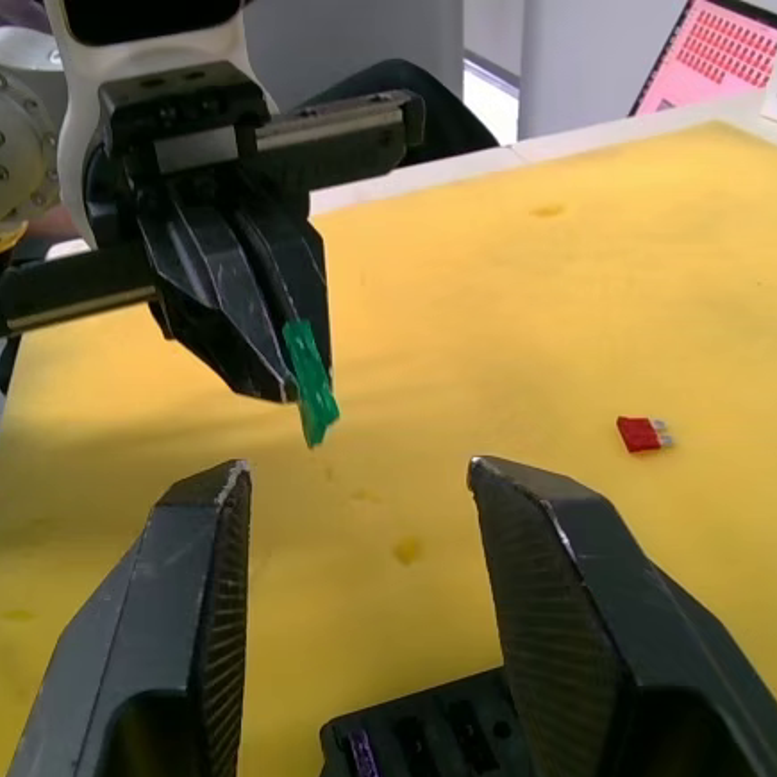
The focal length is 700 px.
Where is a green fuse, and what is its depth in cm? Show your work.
Position in the image: (313, 388)
Edges: (299, 319), (324, 438)
Size in pixels = sqrt((324 - 299)^2 + (438 - 319)^2) = 122 px
True size ≈ 2.3 cm
Depth = focal length * true size / size in pixels = 700 * 2.3 / 122 = 13.2 cm
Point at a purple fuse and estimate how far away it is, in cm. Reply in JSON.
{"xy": [368, 774], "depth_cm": 17.9}
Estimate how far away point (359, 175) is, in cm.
18.3
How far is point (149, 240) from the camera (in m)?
0.154
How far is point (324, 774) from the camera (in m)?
0.196
